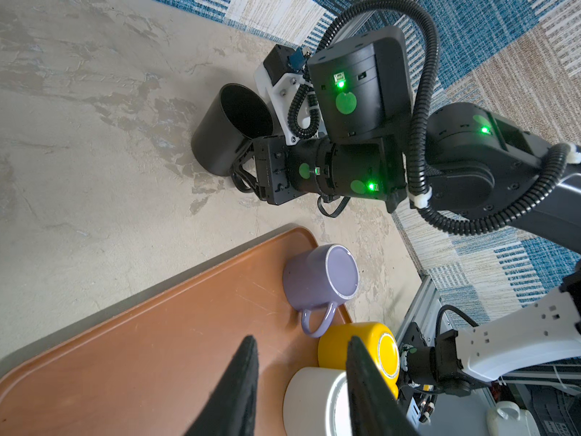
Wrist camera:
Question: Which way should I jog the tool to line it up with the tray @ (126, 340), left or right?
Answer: left

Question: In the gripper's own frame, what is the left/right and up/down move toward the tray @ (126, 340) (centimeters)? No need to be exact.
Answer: left by 17, then down by 12

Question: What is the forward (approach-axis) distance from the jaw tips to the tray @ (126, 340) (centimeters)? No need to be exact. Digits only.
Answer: 10

